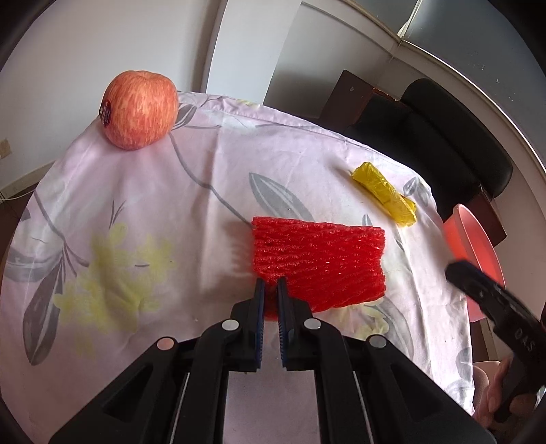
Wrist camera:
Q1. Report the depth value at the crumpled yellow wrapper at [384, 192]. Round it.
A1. 8 in.

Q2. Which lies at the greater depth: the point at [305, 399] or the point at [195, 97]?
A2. The point at [195, 97].

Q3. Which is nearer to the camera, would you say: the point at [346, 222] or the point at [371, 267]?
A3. The point at [371, 267].

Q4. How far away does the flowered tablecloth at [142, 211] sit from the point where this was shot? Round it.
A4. 5 in.

